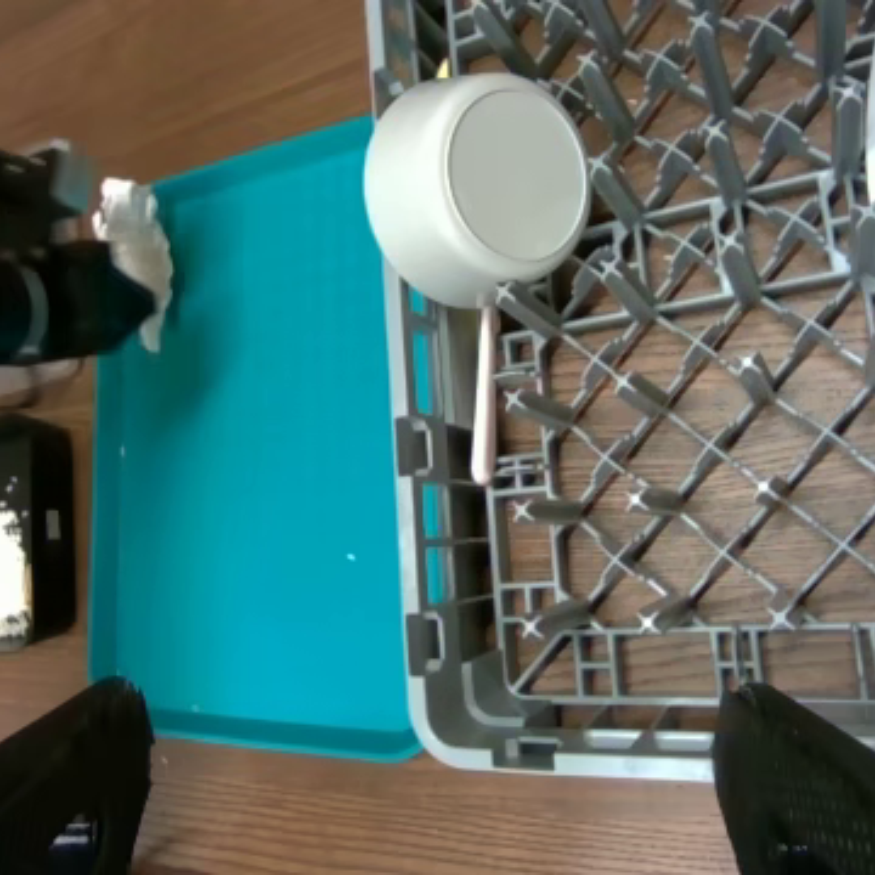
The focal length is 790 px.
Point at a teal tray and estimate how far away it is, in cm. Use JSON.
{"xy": [246, 531], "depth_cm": 55.1}
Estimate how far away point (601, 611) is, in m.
0.426
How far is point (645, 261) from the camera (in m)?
0.430
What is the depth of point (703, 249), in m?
0.419
